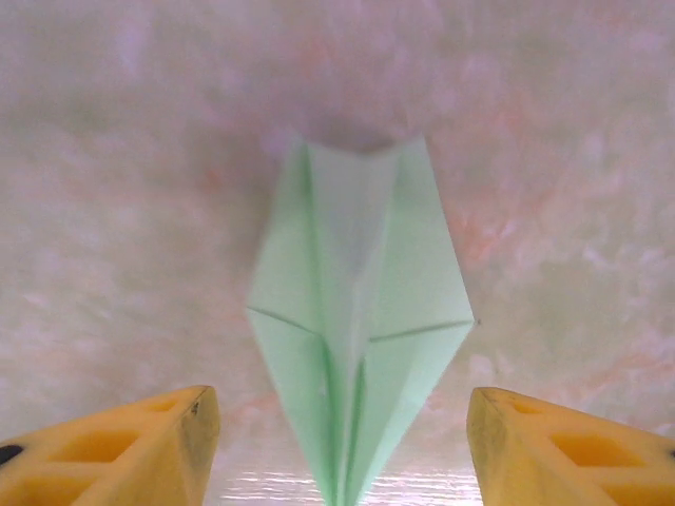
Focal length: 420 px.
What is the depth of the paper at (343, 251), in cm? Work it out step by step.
True size ≈ 16.8 cm
Edge pixels: (314, 145), (396, 445)
Size in pixels = √((396 − 314)² + (445 − 145)²) = 311 px
Depth = focal length × true size ÷ size in pixels = 420 × 16.8 ÷ 311 = 22.7 cm
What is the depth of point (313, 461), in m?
0.218
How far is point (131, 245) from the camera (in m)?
0.222
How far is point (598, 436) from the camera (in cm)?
7.0
